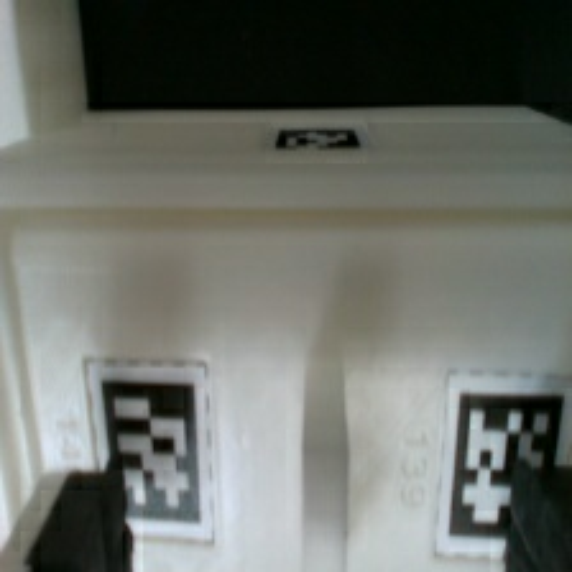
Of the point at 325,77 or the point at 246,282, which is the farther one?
the point at 325,77

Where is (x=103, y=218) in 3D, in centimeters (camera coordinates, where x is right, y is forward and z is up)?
(-3.6, 7.7, 0.7)

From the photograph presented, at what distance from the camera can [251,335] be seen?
0.08 meters

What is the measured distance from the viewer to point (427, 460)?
0.271ft

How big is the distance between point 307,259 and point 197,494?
0.127 feet

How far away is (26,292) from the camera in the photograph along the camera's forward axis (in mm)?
81

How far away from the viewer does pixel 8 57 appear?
100 millimetres

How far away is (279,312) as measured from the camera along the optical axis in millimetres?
79

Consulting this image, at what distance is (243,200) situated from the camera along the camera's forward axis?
0.250 feet

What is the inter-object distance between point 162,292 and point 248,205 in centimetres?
2.0

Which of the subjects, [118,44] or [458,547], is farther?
[118,44]

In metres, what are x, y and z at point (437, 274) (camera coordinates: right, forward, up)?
(0.028, 0.075, 0.001)

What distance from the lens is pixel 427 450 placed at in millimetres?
82

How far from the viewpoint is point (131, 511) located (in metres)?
0.09

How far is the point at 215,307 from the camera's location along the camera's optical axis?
0.08 m

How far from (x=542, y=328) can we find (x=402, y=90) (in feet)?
0.20

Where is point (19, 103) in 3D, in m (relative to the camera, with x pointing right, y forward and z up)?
(-0.069, 0.102, 0.025)

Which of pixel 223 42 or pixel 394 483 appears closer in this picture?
pixel 394 483

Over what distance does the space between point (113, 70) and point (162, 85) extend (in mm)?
15

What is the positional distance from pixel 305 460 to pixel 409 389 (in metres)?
0.02
